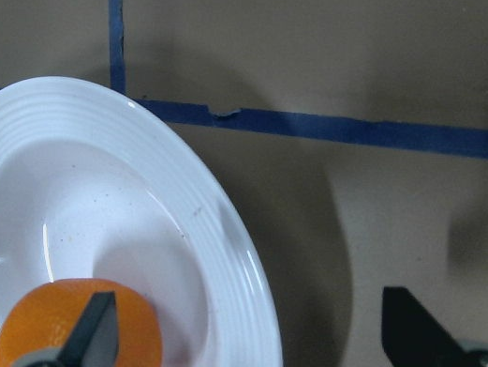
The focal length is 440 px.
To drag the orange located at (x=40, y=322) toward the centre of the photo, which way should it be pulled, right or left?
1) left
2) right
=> 2
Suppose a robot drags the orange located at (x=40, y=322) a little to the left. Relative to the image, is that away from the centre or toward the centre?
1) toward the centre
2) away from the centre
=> 2
